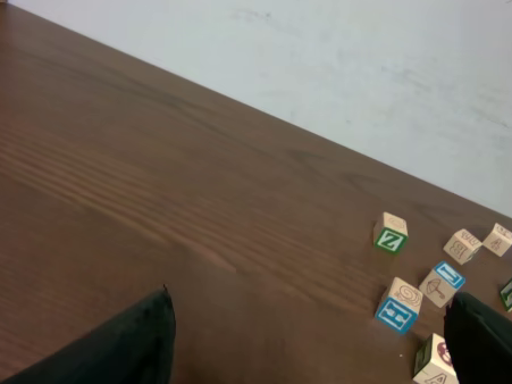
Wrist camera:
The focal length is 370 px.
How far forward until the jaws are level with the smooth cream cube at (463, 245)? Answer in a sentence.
Along the gripper's pointing direction, the smooth cream cube at (463, 245) lies ahead of the fingertips by 11.9 in.

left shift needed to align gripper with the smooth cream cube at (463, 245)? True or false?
False.

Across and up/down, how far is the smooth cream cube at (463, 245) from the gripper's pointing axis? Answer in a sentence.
To center the smooth cream cube at (463, 245) on the tool axis, the gripper moves 7.4 in right and 7.9 in down.

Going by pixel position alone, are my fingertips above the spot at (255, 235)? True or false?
False.

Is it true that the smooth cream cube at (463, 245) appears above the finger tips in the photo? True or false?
True.

